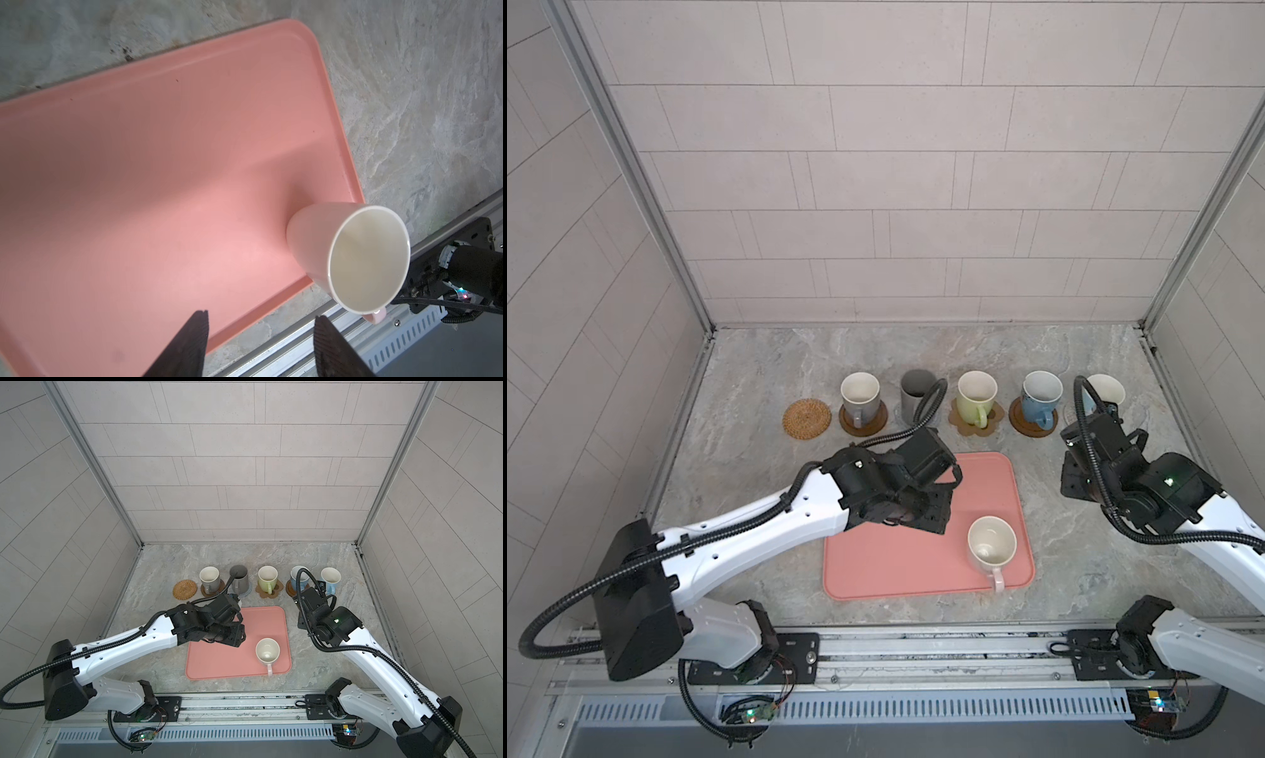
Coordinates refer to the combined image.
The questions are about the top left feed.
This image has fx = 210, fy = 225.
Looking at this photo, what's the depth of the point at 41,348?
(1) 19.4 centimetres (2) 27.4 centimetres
1
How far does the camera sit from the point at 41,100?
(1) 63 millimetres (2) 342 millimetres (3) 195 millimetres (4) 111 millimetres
3
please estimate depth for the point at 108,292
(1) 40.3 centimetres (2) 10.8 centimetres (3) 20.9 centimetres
3
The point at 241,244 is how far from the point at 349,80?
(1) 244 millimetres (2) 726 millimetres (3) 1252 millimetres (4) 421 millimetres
1
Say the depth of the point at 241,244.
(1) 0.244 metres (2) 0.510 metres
1
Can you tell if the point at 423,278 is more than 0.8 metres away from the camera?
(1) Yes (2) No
2
